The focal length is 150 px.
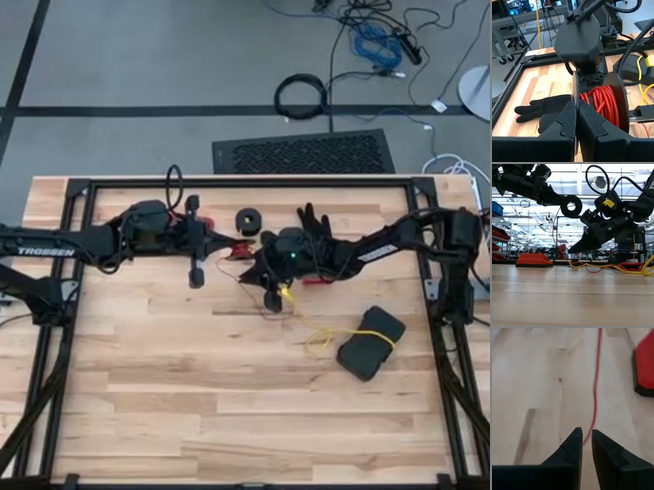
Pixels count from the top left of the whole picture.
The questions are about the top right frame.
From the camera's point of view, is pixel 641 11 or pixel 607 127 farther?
pixel 641 11

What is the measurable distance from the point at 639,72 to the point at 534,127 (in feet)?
1.033

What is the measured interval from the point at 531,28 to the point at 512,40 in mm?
731

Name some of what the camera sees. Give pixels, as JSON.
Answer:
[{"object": "black reel", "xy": [616, 106]}]

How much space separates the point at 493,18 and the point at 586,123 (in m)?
2.573

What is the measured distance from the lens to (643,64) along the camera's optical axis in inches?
17.03

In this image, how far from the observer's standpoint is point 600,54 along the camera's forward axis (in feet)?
0.709

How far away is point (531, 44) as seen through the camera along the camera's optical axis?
9.123 feet

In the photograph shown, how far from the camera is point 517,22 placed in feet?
6.745

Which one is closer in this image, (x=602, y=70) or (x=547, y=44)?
(x=602, y=70)

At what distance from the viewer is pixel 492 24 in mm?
2082

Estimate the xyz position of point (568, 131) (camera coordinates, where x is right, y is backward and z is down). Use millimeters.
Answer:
(-2, -61, 21)

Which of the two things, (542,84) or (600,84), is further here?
(542,84)

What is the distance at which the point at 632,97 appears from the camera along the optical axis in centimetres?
39.2

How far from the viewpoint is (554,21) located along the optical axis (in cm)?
213.4

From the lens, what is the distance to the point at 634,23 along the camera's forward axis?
9.245 ft

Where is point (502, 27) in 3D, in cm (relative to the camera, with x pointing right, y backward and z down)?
(-106.2, -212.9, -81.1)

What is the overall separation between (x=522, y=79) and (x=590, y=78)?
389 millimetres
